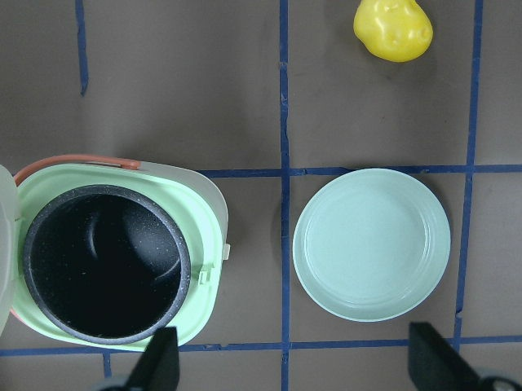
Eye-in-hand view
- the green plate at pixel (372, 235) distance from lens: 49.4 cm.
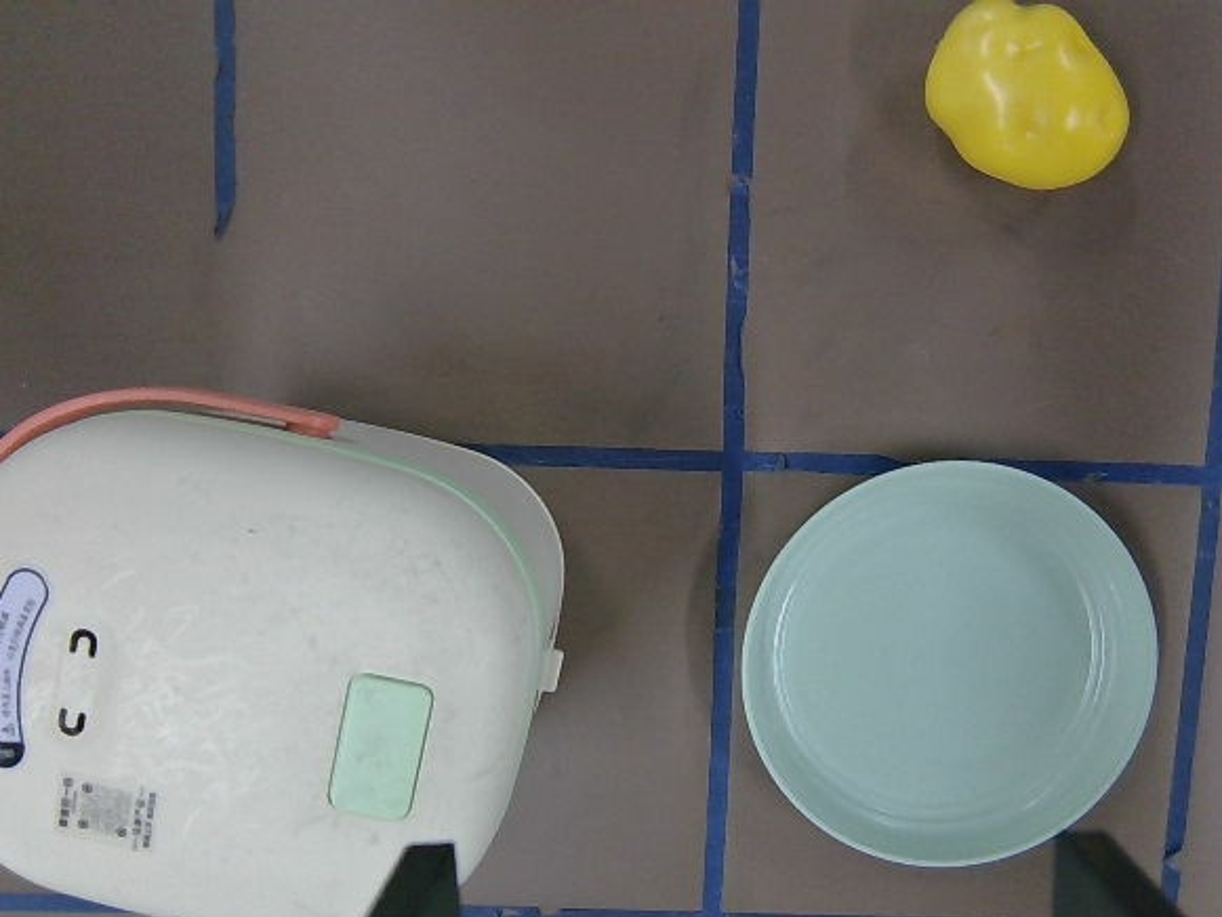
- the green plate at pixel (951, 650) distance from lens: 48.7 cm.
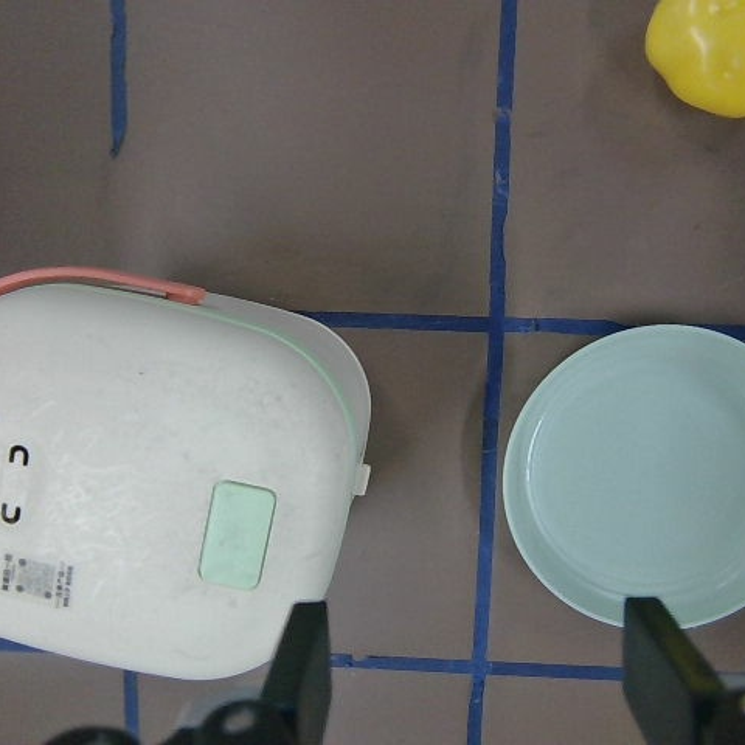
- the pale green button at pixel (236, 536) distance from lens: 30.0 cm.
